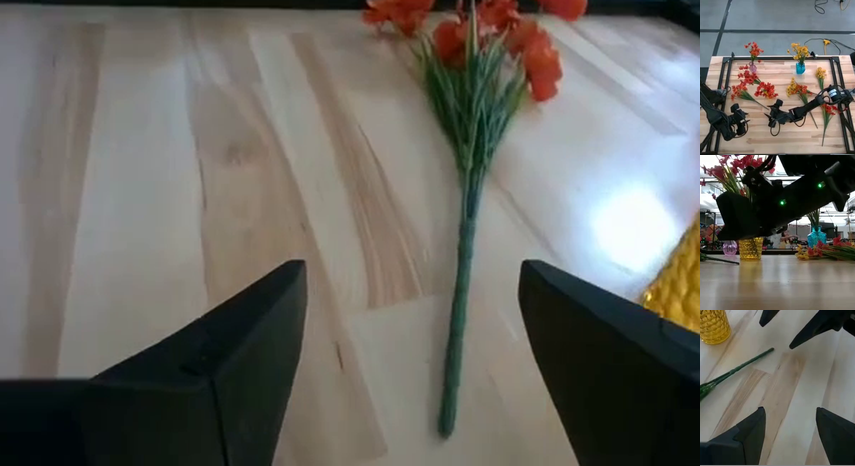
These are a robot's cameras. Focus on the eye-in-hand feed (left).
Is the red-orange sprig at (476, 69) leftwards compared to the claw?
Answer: No
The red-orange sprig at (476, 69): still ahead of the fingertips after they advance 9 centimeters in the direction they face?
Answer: Yes
